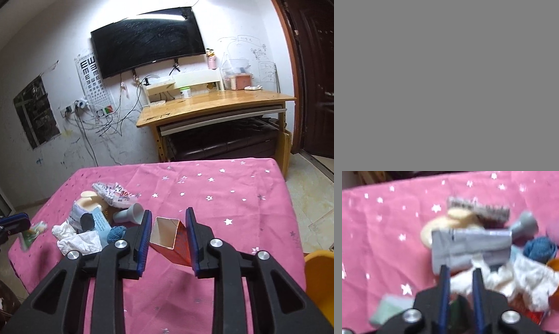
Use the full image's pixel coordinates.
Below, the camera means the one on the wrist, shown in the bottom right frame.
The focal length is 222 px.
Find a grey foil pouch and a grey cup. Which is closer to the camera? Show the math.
Grey foil pouch: pixel (467, 244), depth ≈ 20.6 cm
Grey cup: pixel (526, 222), depth ≈ 26.4 cm
Depths: 20.6 < 26.4
Closer to the camera: grey foil pouch
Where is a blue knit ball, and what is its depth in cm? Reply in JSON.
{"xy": [539, 248], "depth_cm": 23.0}
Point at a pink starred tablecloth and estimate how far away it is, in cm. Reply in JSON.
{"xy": [342, 248], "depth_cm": 26.5}
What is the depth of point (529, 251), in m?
0.236
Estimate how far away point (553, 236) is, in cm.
27.2
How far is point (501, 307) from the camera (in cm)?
8.6
